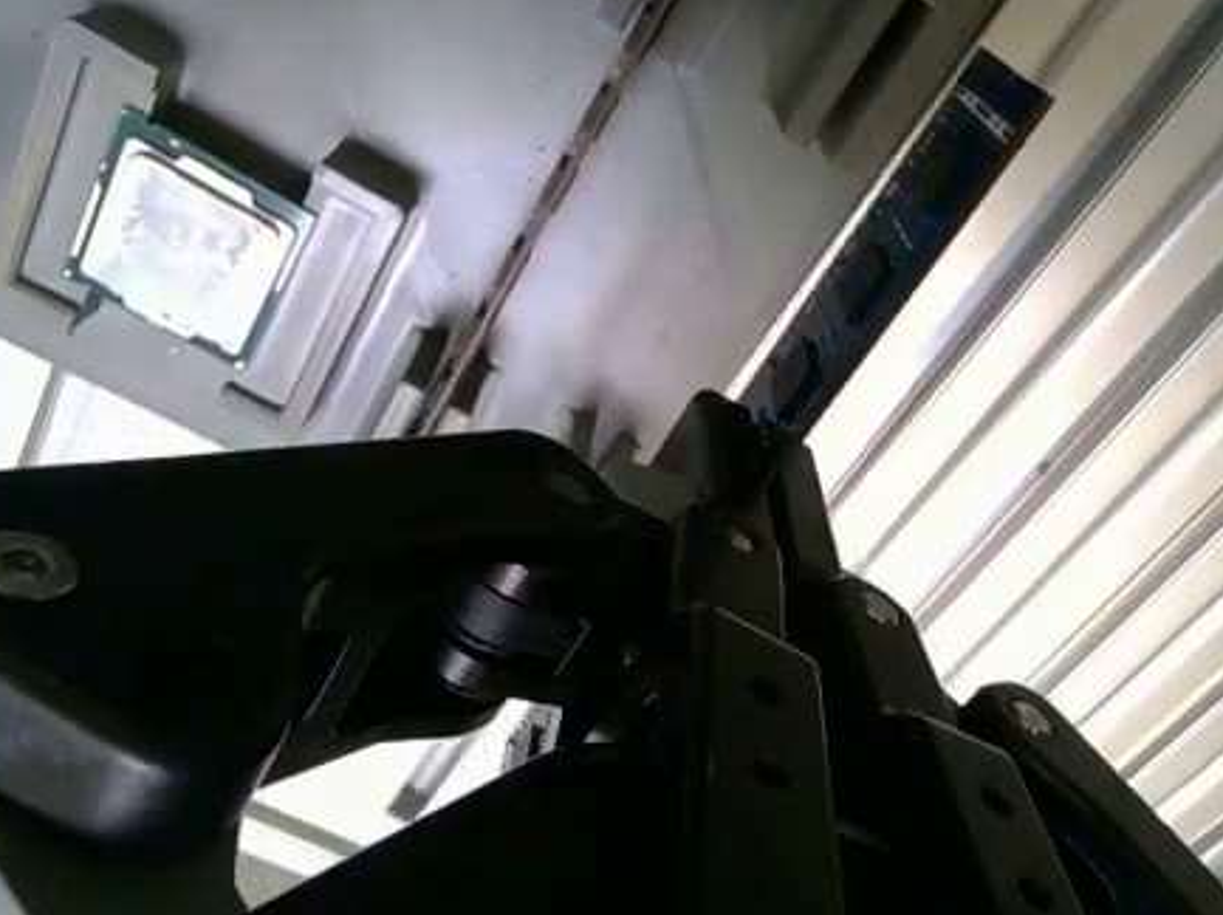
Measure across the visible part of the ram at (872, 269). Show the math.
True size ~ 5.3 cm
Opposite edges: (769, 411), (1016, 73)
Size in the image = sqrt((1016 - 769)**2 + (411 - 73)**2) = 419 px
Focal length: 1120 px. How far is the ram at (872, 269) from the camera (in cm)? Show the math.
Depth = focal length * true size / size in the image = 1120 * 5.3 / 419 = 14.2 cm
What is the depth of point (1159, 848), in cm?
10.4
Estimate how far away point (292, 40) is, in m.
0.199
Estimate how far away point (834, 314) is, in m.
0.152
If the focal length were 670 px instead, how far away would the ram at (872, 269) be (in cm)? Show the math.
Depth = focal length * true size / size in the image = 670 * 5.3 / 419 = 8.5 cm
